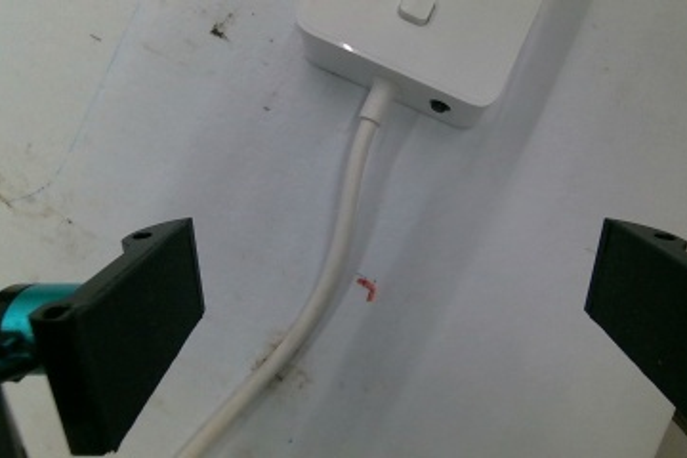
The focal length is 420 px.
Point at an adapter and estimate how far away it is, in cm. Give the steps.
Location: (436, 44)
Opposite edges: (313, 63), (512, 63)
Size in the image = 512 - 313 = 199 px
True size: about 8.3 cm
Distance = focal length * true size / size in the image = 420 * 8.3 / 199 = 17.5 cm
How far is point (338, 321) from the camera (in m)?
0.185
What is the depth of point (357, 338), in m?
0.185
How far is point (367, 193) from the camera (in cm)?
18.7
